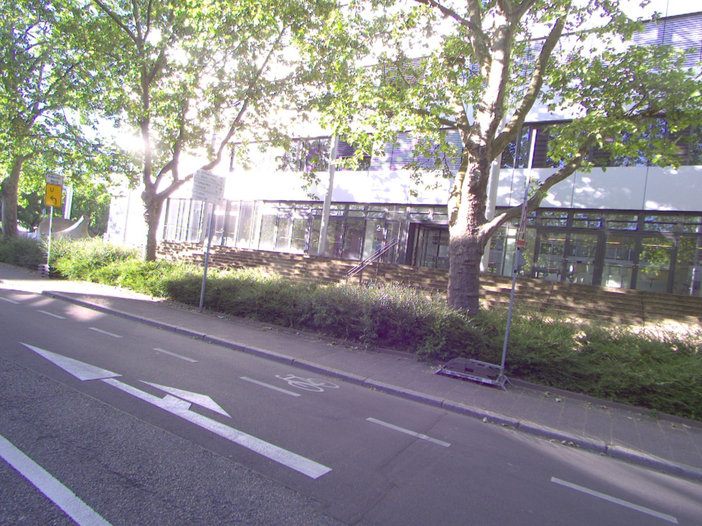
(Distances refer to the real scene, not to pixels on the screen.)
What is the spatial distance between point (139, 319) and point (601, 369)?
9.20 meters

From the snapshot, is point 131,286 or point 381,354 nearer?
point 381,354

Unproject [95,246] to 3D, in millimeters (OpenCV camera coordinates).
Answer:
(-9356, -579, 15462)

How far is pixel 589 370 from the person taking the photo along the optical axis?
7287mm

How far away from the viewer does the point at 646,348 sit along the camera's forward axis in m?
7.78

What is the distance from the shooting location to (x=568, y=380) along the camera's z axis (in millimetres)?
7287

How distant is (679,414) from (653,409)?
32cm

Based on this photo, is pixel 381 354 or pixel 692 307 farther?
pixel 692 307

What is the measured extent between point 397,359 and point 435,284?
27.0ft

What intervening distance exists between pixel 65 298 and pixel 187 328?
4.60 metres

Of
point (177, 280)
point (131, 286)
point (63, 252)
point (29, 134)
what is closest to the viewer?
point (177, 280)

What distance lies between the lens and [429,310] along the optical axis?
873cm

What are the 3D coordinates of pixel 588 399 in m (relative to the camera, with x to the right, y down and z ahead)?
(3.74, 2.08, 6.97)

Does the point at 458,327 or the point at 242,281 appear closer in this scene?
the point at 458,327

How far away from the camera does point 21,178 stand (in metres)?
21.6

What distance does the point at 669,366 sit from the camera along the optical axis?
7.18 meters

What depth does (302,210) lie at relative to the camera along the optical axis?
30992 millimetres

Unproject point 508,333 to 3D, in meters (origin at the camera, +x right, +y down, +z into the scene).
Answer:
(2.99, 1.30, 8.38)

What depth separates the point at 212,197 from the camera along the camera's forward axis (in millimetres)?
11043

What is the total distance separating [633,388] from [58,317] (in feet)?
34.3

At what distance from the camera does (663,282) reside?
20.5 m

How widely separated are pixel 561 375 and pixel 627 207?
13746 millimetres

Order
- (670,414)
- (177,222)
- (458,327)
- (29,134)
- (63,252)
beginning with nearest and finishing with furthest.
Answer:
(670,414) < (458,327) < (63,252) < (29,134) < (177,222)
